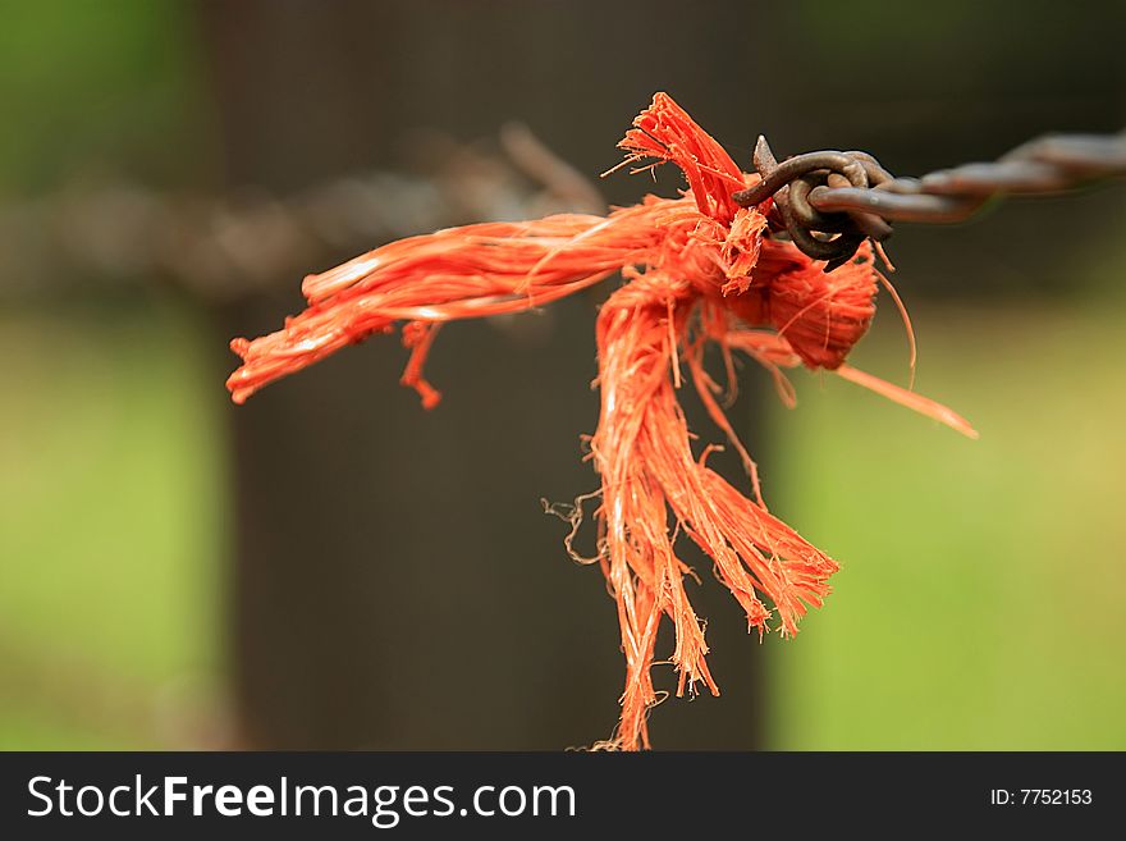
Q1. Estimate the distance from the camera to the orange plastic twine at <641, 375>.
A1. 19.2cm

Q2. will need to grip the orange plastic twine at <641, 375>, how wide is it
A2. 5.7cm

